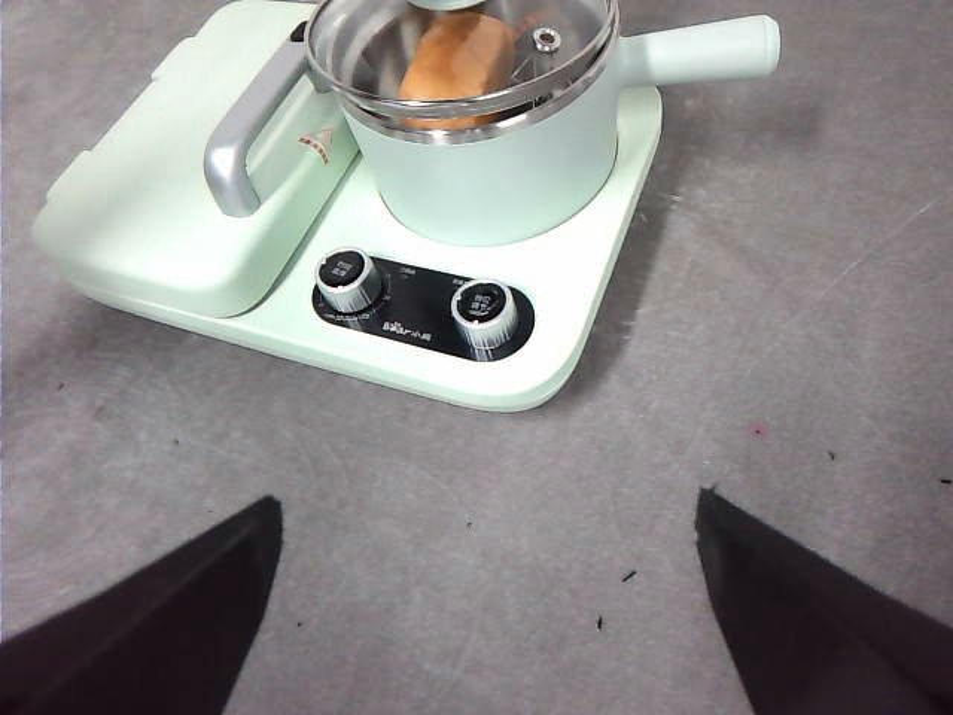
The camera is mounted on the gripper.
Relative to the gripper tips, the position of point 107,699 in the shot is lower.
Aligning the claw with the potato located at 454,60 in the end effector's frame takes 0.02 m to the left and 0.09 m up.
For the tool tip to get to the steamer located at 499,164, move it 0.01 m to the right, 0.04 m up and 0.25 m forward.
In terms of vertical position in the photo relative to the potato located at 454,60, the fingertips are further down.
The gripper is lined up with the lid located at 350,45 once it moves 0.08 m to the left and 0.10 m up.
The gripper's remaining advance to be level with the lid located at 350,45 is 0.30 m.
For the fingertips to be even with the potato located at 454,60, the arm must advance 0.28 m.
